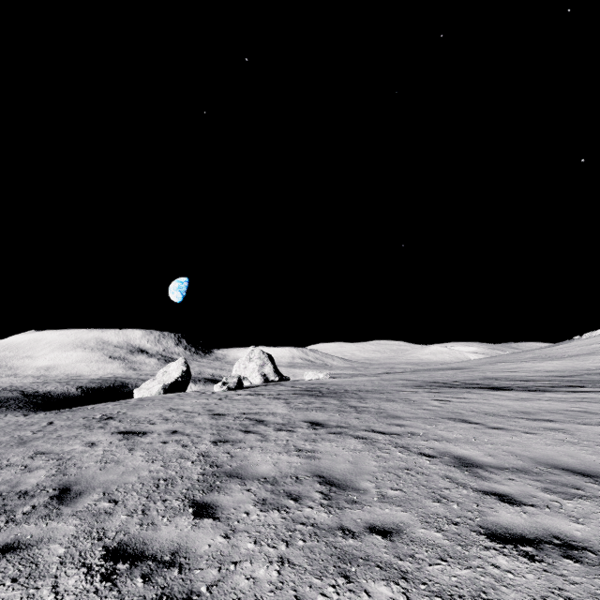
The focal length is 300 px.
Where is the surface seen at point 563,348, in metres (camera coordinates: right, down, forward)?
(32.49, 5.94, 36.94)

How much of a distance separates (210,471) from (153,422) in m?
6.35

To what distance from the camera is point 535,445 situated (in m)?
6.27

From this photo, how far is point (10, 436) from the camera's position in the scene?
962 centimetres

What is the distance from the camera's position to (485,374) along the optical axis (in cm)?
2419

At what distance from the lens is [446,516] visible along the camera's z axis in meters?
3.73

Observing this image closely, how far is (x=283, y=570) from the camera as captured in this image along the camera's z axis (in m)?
2.88

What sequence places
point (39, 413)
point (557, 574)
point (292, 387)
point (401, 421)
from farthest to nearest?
1. point (292, 387)
2. point (39, 413)
3. point (401, 421)
4. point (557, 574)

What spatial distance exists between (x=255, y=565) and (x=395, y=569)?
1349mm

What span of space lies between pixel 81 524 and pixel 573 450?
845 cm

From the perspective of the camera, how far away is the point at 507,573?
9.14 ft

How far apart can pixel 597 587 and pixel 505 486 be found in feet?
6.49

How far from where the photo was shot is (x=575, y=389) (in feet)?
44.3

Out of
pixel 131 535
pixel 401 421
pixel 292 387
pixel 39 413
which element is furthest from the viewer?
pixel 292 387

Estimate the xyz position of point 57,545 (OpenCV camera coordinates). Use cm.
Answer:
(-269, 273, 334)

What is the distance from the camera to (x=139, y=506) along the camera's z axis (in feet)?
13.6

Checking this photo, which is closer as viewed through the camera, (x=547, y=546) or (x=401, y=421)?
(x=547, y=546)

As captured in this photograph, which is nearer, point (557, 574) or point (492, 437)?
point (557, 574)

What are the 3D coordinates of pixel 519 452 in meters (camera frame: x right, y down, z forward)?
(4.33, 3.00, 5.91)

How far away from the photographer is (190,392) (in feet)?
82.2

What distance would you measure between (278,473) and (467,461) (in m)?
3.44

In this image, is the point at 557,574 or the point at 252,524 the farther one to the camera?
the point at 252,524

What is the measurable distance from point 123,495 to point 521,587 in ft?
16.4
